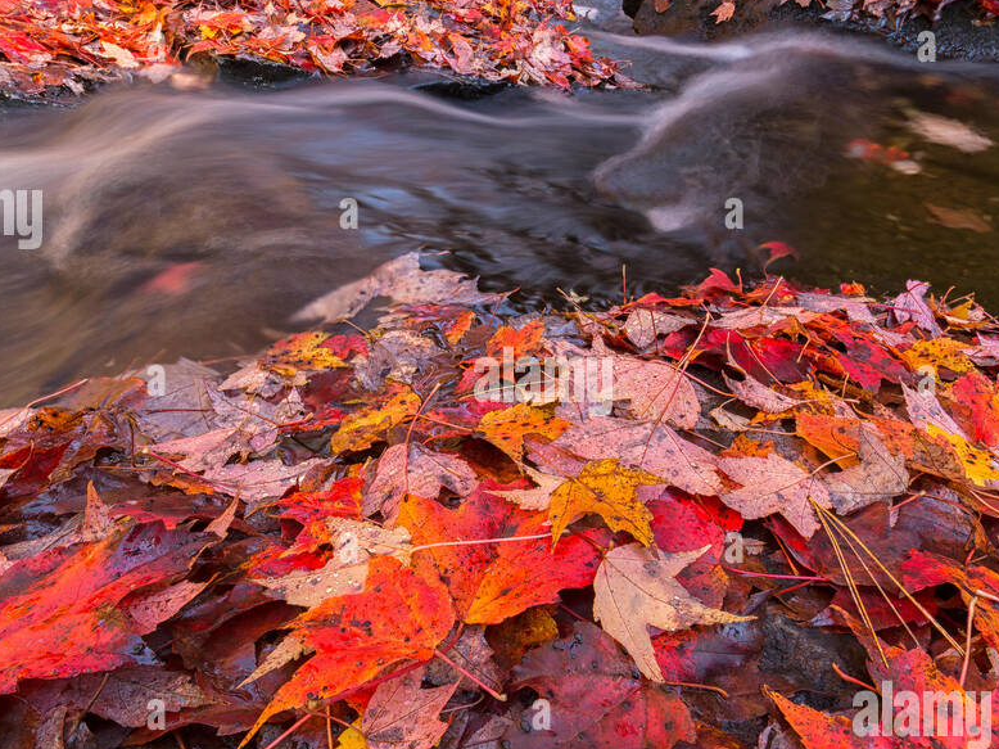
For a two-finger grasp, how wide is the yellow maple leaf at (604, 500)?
~2.4 inches
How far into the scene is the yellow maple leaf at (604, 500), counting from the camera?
~22.1 inches
